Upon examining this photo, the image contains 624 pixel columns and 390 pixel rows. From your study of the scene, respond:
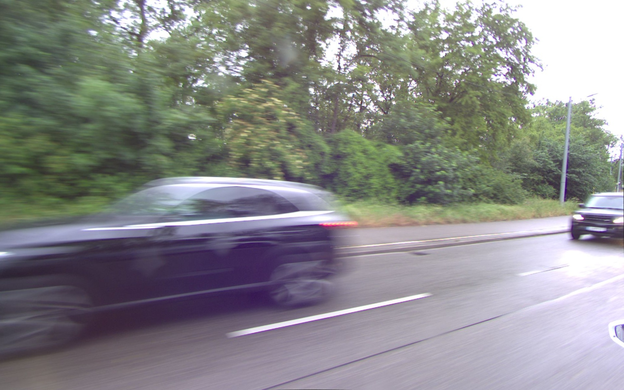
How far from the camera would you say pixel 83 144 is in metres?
9.86

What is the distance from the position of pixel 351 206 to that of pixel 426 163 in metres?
12.4

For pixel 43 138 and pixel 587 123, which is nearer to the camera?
pixel 43 138

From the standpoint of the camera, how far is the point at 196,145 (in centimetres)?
1328

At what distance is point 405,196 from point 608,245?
27.3ft

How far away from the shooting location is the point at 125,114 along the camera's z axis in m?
9.56

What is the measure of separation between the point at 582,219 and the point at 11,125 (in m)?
19.5

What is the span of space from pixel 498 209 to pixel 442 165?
5373 millimetres

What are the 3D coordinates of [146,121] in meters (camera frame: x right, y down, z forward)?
(-5.83, -2.54, 11.11)

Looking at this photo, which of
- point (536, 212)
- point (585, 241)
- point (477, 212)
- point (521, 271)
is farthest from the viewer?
point (536, 212)

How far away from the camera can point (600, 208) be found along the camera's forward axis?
12418 mm

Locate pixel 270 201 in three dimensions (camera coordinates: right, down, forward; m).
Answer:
(-0.59, 0.05, 4.32)

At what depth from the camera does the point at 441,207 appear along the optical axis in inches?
621

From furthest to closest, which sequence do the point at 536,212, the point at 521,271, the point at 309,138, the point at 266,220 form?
the point at 536,212 → the point at 309,138 → the point at 521,271 → the point at 266,220

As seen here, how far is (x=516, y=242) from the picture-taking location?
35.5 ft

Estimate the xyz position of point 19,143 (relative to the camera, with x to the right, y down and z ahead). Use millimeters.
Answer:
(-8425, -1470, 9153)

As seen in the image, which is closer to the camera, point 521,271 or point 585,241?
point 521,271

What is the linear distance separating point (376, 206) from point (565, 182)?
28.4 m

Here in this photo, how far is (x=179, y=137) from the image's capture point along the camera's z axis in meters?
13.0

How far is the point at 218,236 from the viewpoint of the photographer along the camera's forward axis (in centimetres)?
374

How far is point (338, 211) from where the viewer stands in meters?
4.78

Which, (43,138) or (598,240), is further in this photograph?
(598,240)

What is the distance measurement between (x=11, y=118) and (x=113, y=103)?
8.53 ft
